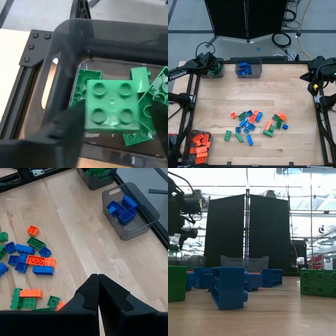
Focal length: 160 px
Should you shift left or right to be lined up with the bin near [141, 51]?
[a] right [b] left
a
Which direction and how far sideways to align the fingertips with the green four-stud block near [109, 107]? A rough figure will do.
Left 5mm.
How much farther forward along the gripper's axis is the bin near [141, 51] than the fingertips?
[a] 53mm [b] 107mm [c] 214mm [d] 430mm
b
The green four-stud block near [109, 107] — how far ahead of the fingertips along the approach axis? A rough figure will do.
8mm.
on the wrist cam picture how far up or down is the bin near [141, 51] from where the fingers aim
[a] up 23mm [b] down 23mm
a
